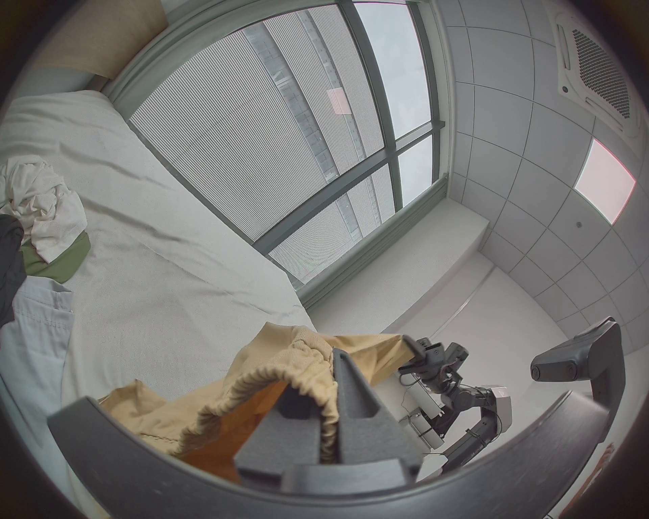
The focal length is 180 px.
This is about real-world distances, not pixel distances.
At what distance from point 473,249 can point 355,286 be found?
1.936 m

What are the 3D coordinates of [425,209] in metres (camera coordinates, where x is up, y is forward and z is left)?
(0.702, 2.228, -1.431)

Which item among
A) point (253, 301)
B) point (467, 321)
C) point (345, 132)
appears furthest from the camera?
point (467, 321)

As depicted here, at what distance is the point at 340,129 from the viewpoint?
4.078 feet

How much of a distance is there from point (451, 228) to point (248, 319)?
260.2cm

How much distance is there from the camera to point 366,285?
7.022 feet

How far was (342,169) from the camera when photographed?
151.8cm

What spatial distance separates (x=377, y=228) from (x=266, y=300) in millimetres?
1618

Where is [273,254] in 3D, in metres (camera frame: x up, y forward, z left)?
(0.048, 1.578, 0.465)

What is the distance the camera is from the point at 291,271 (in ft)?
6.019

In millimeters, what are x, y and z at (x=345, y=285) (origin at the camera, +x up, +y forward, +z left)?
(-338, 2231, -281)

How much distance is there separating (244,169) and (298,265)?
1.068 m

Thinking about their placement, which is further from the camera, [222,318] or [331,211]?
[331,211]

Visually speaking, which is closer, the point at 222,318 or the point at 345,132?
the point at 222,318

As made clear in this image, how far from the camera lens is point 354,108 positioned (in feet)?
3.807

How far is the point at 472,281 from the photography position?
2.201m

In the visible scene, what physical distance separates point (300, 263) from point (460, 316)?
2.364 m

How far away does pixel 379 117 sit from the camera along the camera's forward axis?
1.297 meters

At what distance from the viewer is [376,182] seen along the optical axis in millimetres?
1711

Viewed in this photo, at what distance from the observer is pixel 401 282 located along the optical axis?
2.007m

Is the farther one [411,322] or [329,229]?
[411,322]

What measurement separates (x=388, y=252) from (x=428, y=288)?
681 mm

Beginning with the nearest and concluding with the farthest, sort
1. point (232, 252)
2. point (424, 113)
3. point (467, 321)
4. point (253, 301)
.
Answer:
point (253, 301) → point (232, 252) → point (424, 113) → point (467, 321)
